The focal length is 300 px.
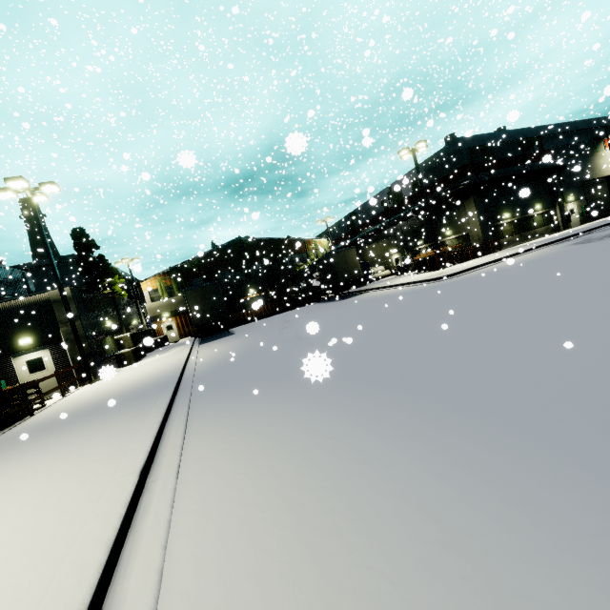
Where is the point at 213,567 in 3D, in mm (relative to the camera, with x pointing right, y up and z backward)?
(-743, -2122, -2465)

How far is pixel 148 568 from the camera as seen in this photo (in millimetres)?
2549

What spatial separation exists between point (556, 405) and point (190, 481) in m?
4.38

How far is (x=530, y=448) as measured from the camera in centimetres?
278

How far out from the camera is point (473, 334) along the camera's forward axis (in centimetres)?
661

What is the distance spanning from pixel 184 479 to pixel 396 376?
143 inches

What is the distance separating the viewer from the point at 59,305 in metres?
15.1

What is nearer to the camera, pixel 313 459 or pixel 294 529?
pixel 294 529

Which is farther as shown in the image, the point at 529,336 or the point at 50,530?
the point at 529,336

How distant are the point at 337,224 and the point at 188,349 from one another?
39988mm

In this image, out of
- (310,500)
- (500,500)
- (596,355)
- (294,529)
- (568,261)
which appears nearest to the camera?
(500,500)

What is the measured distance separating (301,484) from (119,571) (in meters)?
1.70

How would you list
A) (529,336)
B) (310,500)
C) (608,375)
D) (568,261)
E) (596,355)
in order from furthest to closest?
(568,261)
(529,336)
(596,355)
(608,375)
(310,500)

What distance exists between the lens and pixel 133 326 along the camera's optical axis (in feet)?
88.5

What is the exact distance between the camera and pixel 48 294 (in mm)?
14953

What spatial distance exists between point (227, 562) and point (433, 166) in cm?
3562

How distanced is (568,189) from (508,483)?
4228cm

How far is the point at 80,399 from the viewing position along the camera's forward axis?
11.2 meters

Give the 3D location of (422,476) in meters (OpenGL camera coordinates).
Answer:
(1.09, -1.58, -2.82)

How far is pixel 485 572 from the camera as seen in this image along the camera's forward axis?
1.87 m

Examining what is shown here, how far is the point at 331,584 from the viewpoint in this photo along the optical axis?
2053 millimetres

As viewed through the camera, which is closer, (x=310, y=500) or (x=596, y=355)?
(x=310, y=500)

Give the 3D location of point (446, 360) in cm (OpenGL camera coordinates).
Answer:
(256, -101, -552)
